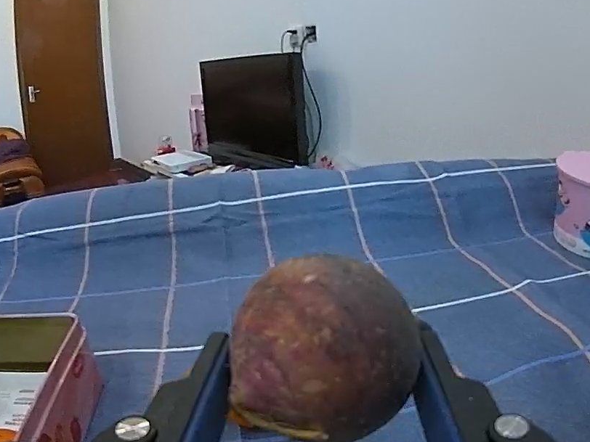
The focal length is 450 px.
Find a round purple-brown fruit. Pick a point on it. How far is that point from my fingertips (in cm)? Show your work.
Where the fingertips would meet: pixel (320, 345), depth ≈ 13.1 cm
Round purple-brown fruit: pixel (324, 348), depth ≈ 9.0 cm
Ahead = object depth − fingertip depth = 9.0 − 13.1 = -4.1 cm
Right of the fingertips ≈ 0.1 cm
Down from the fingertips ≈ -1.0 cm
Total distance = √(ahead² + right² + down²) = √((-4.1)² + 0.1² + (-1.0)²) = 4.2 cm
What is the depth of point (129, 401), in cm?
23.3
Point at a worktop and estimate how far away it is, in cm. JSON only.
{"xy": [479, 257], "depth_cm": 39.6}
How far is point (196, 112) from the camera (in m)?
2.32
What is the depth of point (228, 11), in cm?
205.3
